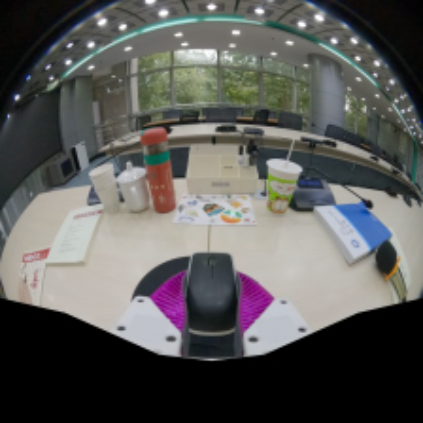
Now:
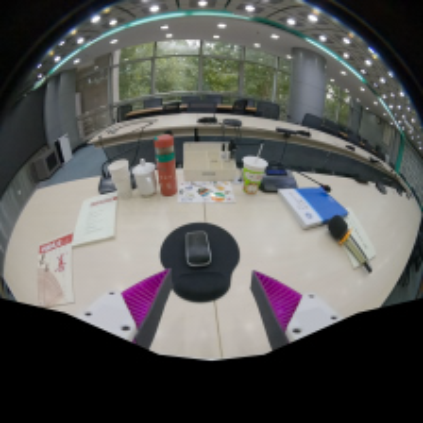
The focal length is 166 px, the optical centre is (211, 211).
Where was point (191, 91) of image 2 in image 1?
[211, 103]
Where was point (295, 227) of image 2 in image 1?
[339, 262]
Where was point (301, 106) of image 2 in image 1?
[322, 117]
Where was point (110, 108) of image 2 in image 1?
[129, 119]
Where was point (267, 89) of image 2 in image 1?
[287, 102]
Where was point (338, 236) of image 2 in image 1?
[386, 270]
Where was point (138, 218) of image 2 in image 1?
[118, 240]
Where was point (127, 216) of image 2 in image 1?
[106, 236]
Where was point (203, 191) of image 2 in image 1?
[210, 208]
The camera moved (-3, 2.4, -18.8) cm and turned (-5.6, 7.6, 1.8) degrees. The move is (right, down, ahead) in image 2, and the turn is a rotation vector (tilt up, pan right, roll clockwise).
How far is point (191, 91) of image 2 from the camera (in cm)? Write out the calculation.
Match in image 1: (211, 103)
Lens distortion: too large to triangulate
Estimated depth ≈ 395.4 cm
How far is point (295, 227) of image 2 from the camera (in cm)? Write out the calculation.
Match in image 1: (339, 262)
Lens distortion: too large to triangulate
Estimated depth ≈ 51.5 cm
